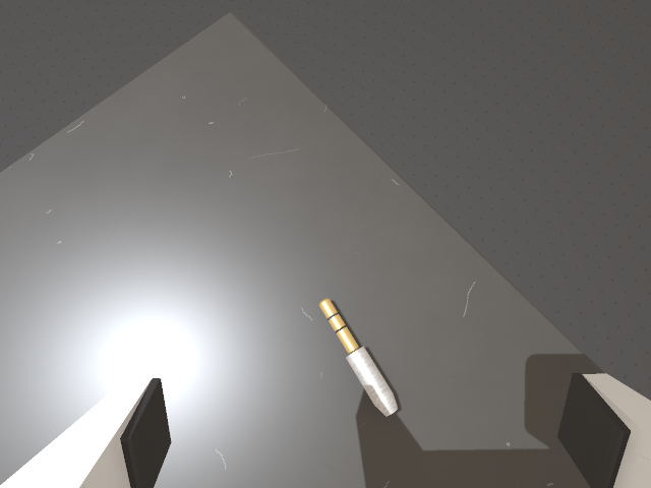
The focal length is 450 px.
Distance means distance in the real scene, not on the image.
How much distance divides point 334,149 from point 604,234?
984 millimetres

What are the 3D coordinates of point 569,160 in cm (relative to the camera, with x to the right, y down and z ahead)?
(58.2, -20.0, 106.8)

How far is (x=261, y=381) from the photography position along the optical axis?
0.736 ft

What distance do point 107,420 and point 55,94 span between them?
1.289 metres

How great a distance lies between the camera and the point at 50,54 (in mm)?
1155

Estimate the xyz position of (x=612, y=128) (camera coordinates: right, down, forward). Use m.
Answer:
(0.701, -0.282, 1.092)

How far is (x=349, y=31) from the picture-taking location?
1.174m

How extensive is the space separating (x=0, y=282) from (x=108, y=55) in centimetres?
111.5

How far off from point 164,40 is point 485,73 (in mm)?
834

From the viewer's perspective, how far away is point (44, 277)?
9.43 inches

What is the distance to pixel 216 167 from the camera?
25.8cm

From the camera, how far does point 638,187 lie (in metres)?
1.048

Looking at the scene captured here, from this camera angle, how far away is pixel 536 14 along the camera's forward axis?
1.187 metres

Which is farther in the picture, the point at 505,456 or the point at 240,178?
the point at 240,178

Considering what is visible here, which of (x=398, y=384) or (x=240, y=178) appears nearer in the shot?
(x=398, y=384)

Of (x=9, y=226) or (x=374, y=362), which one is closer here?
(x=374, y=362)

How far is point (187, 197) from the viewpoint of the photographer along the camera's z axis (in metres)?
0.252
